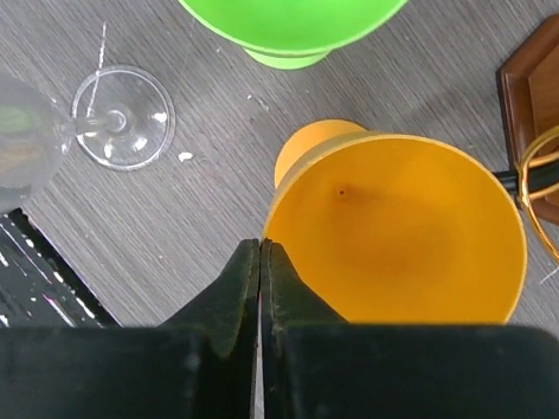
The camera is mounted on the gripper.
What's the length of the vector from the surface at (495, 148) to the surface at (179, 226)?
21.4 cm
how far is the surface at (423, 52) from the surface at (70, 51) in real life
22.3 cm
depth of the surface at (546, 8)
27.8 cm
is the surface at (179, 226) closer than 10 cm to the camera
No
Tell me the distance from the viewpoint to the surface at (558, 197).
29.1 cm
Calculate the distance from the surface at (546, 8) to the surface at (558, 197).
11.5 cm
